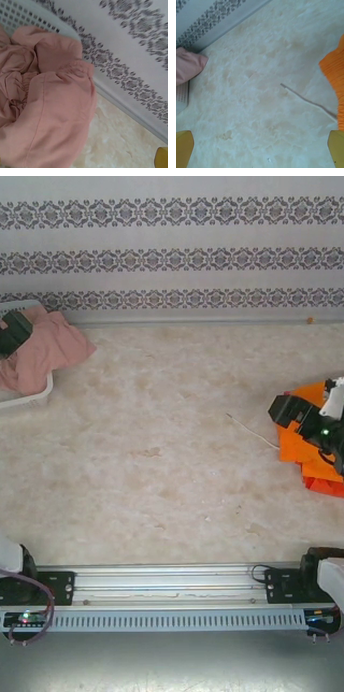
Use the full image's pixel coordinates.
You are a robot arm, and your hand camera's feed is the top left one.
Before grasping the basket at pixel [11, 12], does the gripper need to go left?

yes

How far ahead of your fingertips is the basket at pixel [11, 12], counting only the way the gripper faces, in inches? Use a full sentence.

In the gripper's forward direction, the gap from the tips to the basket at pixel [11, 12] measures 11.1 in.

